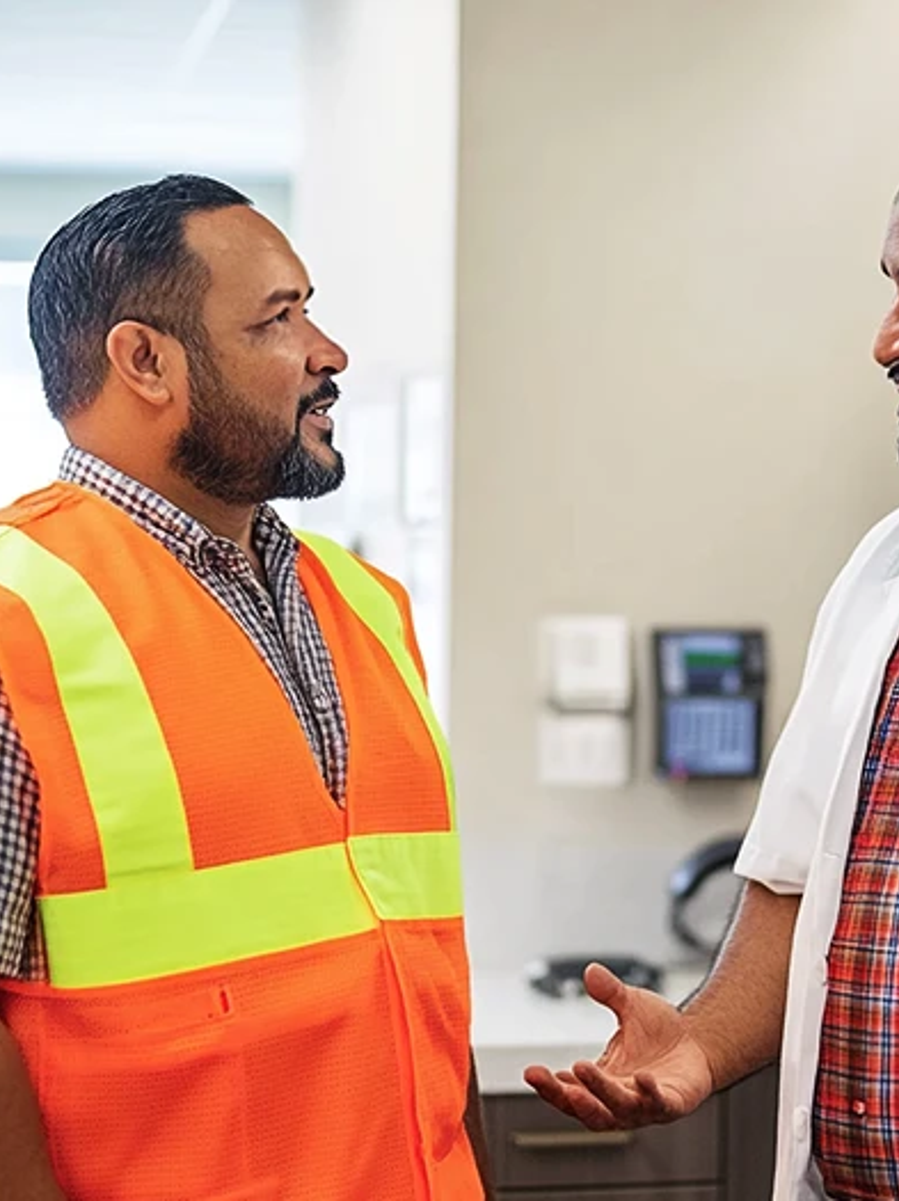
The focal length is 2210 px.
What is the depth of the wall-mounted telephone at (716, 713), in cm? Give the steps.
Edge pixels: (708, 627), (708, 779)
Physical size parallel to the image plane: about 22.8 cm
Size in the image = 779 - 627 = 152 px
Depth = focal length * physical size / size in the image = 2210 * 22.8 / 152 = 331.5 cm
